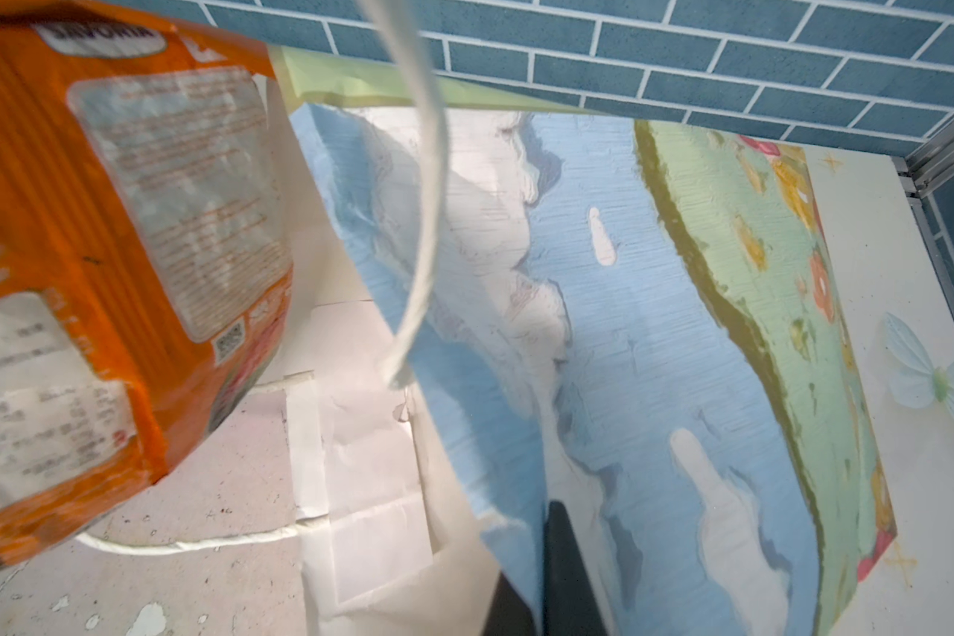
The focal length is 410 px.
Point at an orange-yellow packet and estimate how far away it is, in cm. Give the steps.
Pixel: (119, 252)
Endpoints: (119, 8), (119, 502)
Size in the image = 502 - 8 = 494 px
Actual size ≈ 11.2 cm
Depth = focal length * actual size / size in the image = 410 * 11.2 / 494 = 9.3 cm
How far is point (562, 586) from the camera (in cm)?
6.4
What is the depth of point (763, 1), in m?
0.372
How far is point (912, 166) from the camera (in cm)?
50.9
